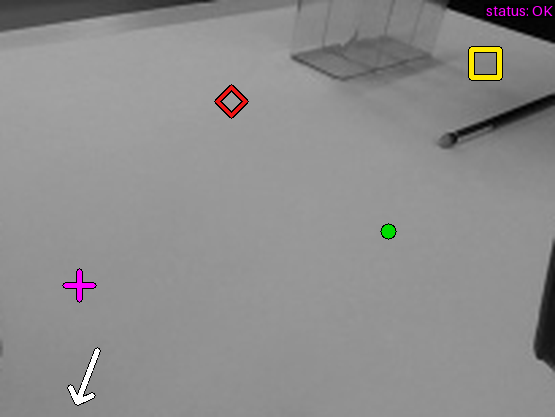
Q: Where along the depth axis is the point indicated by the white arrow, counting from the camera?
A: Approx. 18.9 cm.
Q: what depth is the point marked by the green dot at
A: Approx. 30.1 cm.
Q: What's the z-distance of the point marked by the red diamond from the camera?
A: Approx. 40.1 cm.
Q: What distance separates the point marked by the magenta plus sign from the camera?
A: Approx. 23.4 cm.
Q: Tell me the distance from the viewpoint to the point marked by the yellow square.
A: Approx. 53.6 cm.
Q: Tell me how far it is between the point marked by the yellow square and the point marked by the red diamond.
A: Approx. 25.7 cm.
